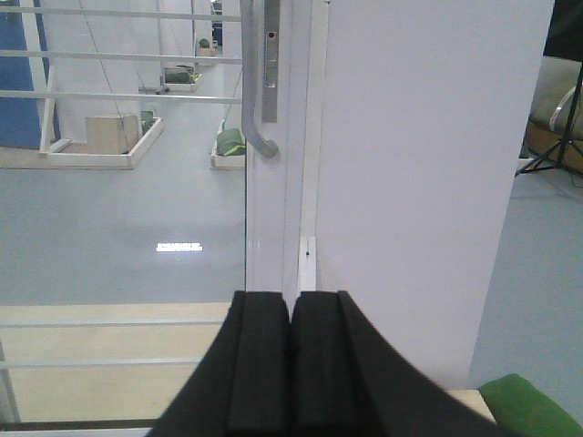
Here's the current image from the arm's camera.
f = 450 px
Tell me how far into the scene the wall at pixel [410, 164] sits, measured from the camera.
[a] 0.87 meters
[b] 1.49 meters
[a] 0.87 meters
In three-dimensional space, how far apart are pixel [418, 362] and the wall at pixel [410, 164]?
[a] 0.47 meters
[b] 0.90 meters
[c] 1.72 meters
[a] 0.47 meters
Range to pixel [538, 312]?
[a] 1.23 meters
[b] 0.62 meters
[c] 0.87 meters
[d] 1.74 meters
[d] 1.74 meters
Range to pixel [418, 362]?
[a] 1.03 meters
[b] 2.07 meters
[c] 0.51 meters
[a] 1.03 meters
distance from camera to pixel [526, 307]?
[a] 1.77 meters
[b] 3.00 meters
[a] 1.77 meters
